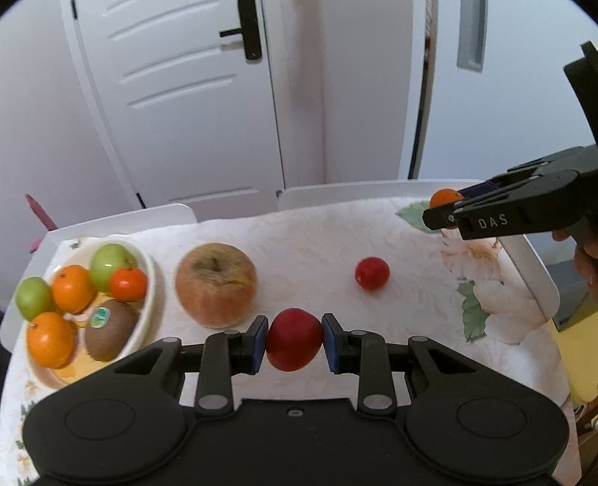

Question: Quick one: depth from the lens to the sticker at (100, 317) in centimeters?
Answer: 20.2 centimeters

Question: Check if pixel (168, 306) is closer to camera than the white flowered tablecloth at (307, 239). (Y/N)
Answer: Y

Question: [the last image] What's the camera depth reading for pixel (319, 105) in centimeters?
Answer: 102.1 centimeters

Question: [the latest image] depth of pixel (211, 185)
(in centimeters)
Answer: 128.2 centimeters

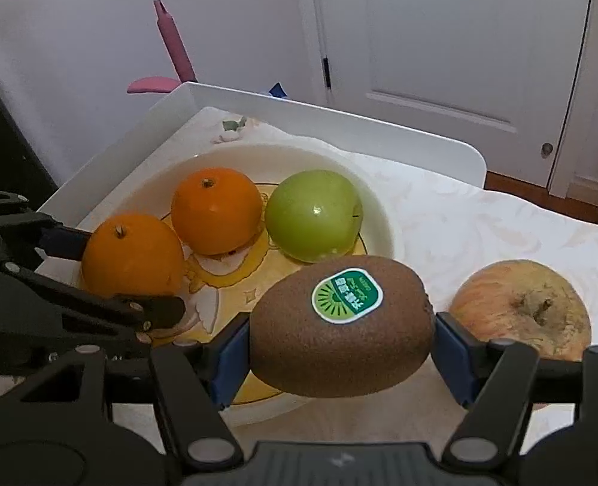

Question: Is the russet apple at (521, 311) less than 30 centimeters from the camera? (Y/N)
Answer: Y

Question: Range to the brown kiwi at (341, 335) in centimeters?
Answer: 11.8 centimeters

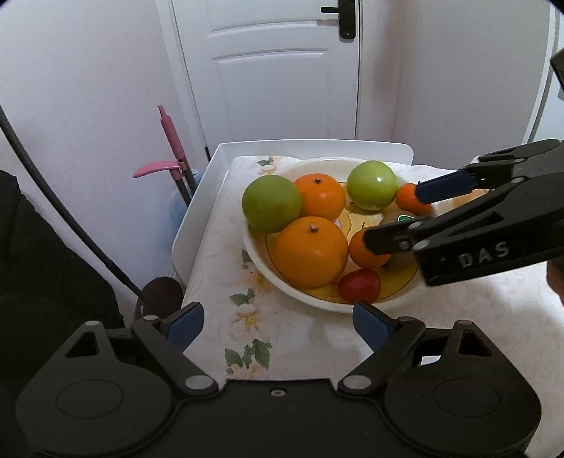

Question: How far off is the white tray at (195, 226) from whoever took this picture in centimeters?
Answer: 26.6 centimeters

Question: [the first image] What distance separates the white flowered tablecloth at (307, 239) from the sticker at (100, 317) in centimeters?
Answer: 22.7 centimeters

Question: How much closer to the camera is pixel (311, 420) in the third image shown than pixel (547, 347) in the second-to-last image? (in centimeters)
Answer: 11.2 centimeters

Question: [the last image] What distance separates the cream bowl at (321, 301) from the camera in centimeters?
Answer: 19.0 centimeters

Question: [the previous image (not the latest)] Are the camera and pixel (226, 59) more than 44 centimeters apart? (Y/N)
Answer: Y

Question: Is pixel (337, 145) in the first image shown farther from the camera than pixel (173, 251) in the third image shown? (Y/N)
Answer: Y

